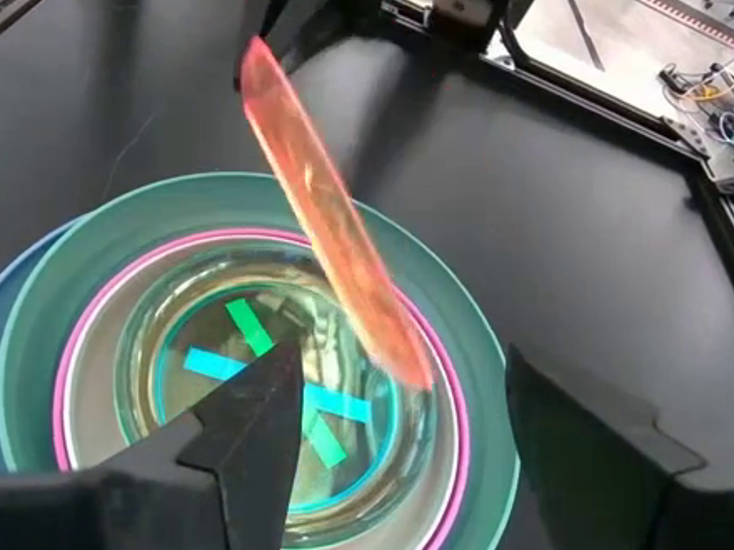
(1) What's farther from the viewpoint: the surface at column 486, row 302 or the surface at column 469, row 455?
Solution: The surface at column 486, row 302 lies farther out.
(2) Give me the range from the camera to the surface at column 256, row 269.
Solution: Around 29.7 centimetres.
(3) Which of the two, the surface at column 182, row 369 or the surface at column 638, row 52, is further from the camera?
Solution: The more distant is the surface at column 638, row 52.
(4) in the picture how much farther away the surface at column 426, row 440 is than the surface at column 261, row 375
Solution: The gap is 18.8 centimetres.
